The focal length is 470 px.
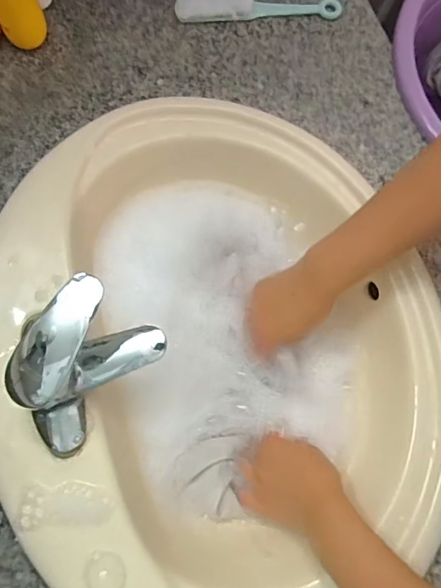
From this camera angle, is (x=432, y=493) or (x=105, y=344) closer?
(x=105, y=344)

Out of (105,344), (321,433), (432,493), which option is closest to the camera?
(105,344)

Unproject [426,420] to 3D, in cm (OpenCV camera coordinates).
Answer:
(18.9, 11.3, 47.5)

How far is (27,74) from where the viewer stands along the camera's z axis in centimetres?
52.4

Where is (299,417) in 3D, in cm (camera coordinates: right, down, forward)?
(8.2, 12.7, 53.0)

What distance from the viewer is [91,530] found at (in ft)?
1.370

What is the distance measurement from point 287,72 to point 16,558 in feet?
1.881

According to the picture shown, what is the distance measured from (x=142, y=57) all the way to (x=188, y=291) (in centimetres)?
29.1

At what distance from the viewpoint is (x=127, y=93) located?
1.743ft

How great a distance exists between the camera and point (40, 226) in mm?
473

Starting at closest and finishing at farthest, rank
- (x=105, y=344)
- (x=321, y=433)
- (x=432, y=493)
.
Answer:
(x=105, y=344) → (x=432, y=493) → (x=321, y=433)

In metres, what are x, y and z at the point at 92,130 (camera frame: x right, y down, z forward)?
(-0.144, -0.185, 0.502)

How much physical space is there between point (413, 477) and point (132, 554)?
25.5 centimetres

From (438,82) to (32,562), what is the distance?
75.9 cm

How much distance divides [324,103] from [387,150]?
0.298 feet

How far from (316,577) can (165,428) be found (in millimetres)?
183

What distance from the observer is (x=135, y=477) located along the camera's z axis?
1.494 feet

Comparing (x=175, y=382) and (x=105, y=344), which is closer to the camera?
(x=105, y=344)

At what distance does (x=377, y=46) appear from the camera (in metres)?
0.571

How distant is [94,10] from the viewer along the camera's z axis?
55.3 centimetres

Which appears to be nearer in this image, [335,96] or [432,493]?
[432,493]

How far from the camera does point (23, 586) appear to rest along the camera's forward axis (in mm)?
421

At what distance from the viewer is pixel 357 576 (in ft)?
1.180
